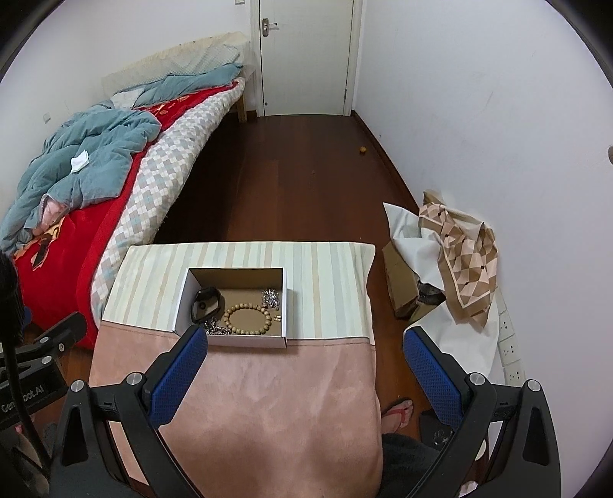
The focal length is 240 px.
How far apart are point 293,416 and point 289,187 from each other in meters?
1.21

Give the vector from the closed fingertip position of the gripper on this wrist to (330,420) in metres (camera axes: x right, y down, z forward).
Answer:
(0.040, 0.218, 0.183)

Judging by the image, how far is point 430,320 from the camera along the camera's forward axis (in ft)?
2.30

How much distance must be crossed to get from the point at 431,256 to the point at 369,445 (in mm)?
691

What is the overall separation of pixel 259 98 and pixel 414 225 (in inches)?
76.04

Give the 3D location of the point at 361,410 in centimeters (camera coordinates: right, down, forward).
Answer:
(9.2, 24.4, 32.0)

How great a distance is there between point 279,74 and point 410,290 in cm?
210.5

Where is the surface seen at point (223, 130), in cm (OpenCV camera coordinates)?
(-75.1, -119.2, 184.2)

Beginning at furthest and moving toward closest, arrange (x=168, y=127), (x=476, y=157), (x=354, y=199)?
1. (x=354, y=199)
2. (x=168, y=127)
3. (x=476, y=157)

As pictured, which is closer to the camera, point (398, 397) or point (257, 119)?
point (398, 397)

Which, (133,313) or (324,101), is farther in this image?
(324,101)

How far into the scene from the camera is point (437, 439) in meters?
0.57

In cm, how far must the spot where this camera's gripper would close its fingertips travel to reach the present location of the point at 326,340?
28.5

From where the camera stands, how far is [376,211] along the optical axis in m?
1.23

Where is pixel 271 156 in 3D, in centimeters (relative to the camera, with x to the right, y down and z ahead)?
(-23.5, -72.6, 153.3)

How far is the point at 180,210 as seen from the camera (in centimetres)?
120.2

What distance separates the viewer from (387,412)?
63.1cm

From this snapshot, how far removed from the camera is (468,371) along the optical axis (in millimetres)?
549

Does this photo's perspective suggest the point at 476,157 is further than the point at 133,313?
Yes

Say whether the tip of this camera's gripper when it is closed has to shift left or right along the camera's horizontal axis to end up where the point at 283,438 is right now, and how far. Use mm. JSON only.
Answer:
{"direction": "left", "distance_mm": 34}

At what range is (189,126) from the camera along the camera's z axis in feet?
2.89

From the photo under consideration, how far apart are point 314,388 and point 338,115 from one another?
2440 mm

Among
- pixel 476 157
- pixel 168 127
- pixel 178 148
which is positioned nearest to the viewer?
pixel 476 157

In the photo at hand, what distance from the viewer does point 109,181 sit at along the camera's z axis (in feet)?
1.73

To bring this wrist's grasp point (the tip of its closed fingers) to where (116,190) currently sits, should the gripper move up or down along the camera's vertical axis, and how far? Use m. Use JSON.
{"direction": "up", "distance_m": 0.252}

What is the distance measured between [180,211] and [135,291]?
908mm

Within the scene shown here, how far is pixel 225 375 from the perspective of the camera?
34.9 centimetres
